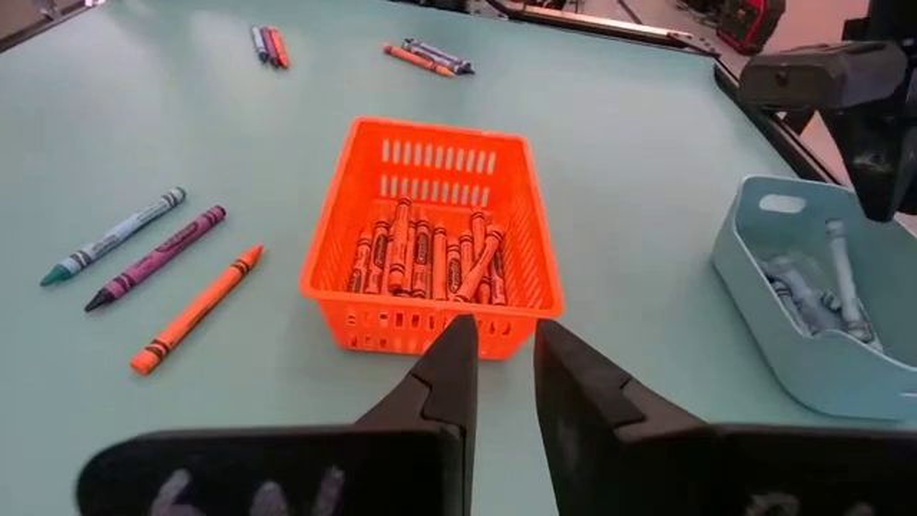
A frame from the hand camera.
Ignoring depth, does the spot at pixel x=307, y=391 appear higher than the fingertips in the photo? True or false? false
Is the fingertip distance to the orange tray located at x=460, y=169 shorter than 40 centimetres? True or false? true
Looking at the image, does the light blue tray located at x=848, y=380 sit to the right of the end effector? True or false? true
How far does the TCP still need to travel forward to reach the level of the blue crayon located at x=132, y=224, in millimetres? approx. 162 millimetres
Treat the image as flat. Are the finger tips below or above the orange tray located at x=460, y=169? below
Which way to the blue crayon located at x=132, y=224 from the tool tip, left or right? left
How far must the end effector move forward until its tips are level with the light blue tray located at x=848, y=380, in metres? approx. 0.093 metres
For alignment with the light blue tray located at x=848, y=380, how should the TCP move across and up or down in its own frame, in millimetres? right: 175 millimetres, then down: 77 millimetres
